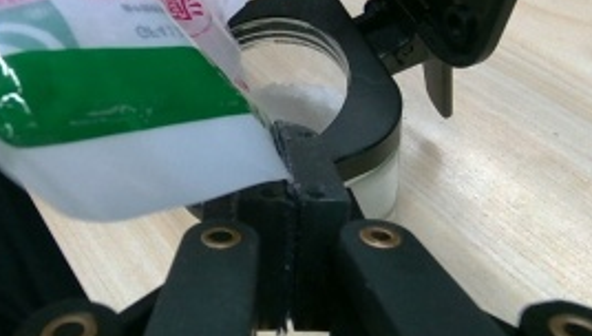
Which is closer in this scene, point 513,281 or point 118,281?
point 513,281

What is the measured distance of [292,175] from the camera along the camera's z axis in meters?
0.089

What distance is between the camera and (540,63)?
9.17 inches

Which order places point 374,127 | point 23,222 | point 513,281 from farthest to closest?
point 23,222
point 513,281
point 374,127

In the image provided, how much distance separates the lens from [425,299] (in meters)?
0.063

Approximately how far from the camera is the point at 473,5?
11.4 centimetres

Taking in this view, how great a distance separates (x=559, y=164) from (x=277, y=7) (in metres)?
0.133

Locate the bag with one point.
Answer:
(60,32)

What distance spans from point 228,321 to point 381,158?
9.3 cm

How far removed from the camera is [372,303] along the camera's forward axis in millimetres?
64

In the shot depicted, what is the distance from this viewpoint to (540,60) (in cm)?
23.3

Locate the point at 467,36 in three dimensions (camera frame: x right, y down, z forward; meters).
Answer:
(0.041, -0.032, 0.120)

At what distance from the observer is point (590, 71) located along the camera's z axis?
22.7 centimetres

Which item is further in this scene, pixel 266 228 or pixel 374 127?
pixel 374 127

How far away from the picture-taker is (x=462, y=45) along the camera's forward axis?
0.403 feet

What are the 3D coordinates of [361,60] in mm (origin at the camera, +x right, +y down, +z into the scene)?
(19, -33, 148)

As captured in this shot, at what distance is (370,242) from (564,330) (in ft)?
0.083

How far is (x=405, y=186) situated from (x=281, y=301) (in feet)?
0.459
